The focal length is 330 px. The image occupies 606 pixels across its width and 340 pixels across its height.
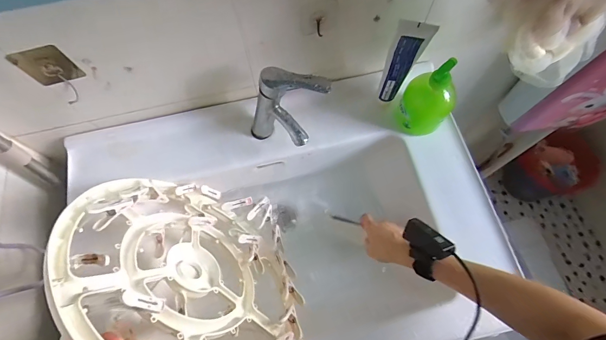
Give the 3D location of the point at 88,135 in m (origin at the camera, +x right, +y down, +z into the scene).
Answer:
(-0.392, -0.064, 0.609)

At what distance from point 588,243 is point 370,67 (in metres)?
1.212

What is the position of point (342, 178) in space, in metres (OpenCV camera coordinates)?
(0.078, 0.018, 0.667)

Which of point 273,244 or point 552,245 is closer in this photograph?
point 273,244

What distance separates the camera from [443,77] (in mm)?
491

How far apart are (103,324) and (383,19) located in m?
0.603

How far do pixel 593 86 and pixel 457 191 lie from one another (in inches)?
14.26

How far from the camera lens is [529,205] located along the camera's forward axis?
4.365ft

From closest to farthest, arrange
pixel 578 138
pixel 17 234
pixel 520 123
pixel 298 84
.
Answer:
pixel 298 84
pixel 17 234
pixel 520 123
pixel 578 138

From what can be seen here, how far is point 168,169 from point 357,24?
45.1cm

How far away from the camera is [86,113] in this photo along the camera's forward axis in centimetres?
59.0

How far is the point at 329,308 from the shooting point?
2.067ft

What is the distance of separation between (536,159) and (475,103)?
46.3 centimetres

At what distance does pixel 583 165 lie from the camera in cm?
114.3

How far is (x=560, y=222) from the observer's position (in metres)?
1.279

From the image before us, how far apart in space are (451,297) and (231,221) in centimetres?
39.8

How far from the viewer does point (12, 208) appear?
55.6 centimetres

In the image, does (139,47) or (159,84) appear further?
(159,84)

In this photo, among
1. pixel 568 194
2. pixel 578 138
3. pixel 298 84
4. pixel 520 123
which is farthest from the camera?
pixel 568 194

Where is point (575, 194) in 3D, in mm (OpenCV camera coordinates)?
(1001, 91, 1228)

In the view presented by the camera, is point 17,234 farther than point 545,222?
No

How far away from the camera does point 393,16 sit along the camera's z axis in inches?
19.89

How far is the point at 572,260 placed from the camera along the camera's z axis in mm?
1233
